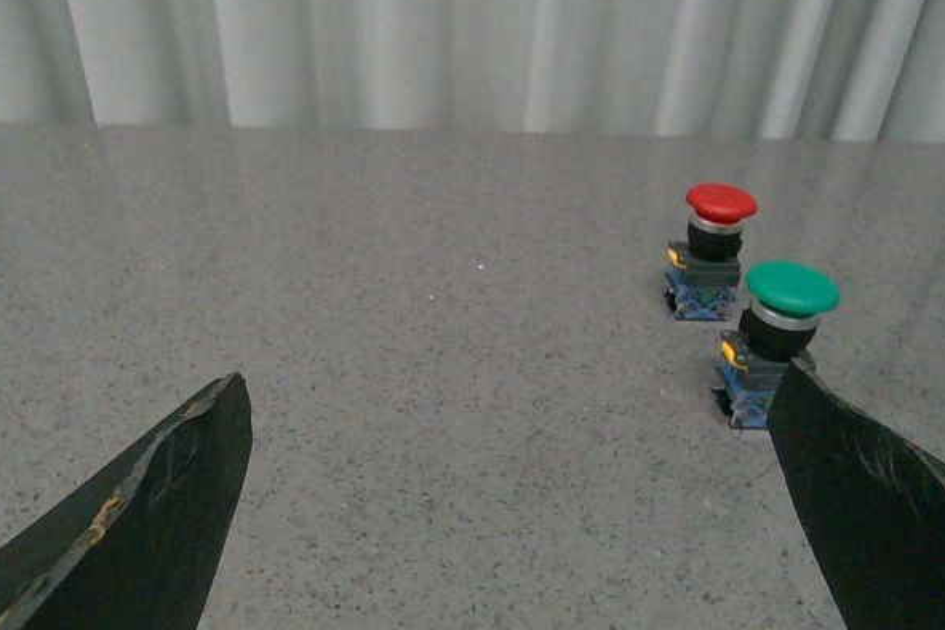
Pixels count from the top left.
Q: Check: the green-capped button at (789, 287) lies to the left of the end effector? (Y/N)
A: N
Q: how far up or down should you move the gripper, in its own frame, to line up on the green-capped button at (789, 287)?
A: 0.081 metres down
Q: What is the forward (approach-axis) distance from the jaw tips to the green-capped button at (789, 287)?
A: about 0.150 metres
